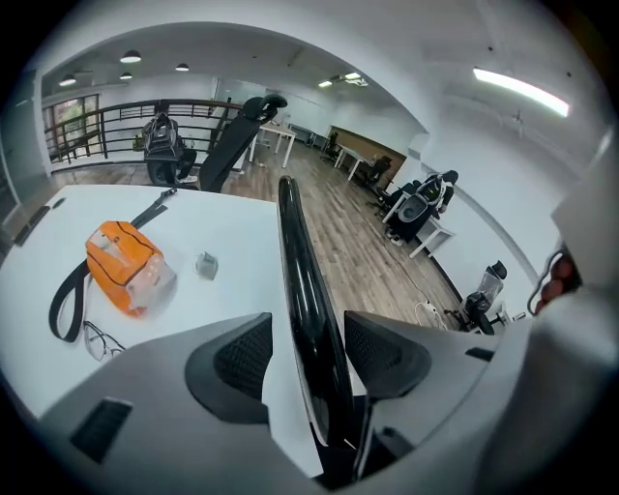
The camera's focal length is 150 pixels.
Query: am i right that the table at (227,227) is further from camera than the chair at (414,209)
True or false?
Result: False.
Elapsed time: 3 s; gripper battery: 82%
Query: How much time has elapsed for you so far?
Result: 3 seconds have elapsed.
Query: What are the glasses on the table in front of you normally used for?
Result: Helping someone see clearly
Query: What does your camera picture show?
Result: It shows a fisheye view past a gripper's jaws of a white table with a few small items on it, in an open office.
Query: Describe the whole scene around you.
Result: You are in a bright office with a wooden floor, white walls and several desks and chairs. In front of your gripper is a white table holding an orange pouch, a dark strap, a pair of glasses and a small grey object. A dark railing runs along the far left side of the room, and lights are on overhead.
